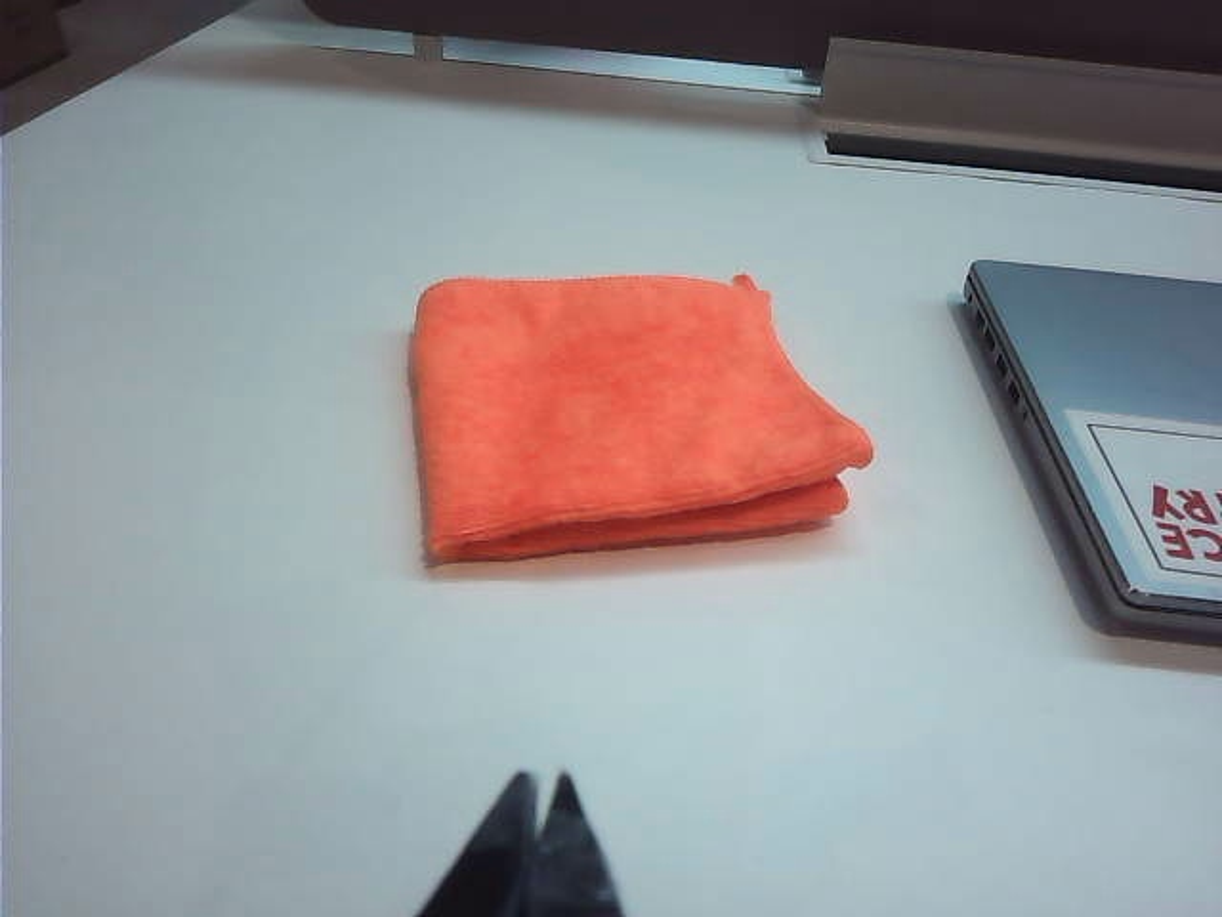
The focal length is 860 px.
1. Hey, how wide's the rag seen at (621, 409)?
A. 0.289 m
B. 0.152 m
B.
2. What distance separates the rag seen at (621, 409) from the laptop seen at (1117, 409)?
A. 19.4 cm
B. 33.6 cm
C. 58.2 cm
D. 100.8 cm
A.
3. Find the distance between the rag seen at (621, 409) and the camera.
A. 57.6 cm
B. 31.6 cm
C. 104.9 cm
B.
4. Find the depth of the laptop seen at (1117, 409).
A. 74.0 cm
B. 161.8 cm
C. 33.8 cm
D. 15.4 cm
C.
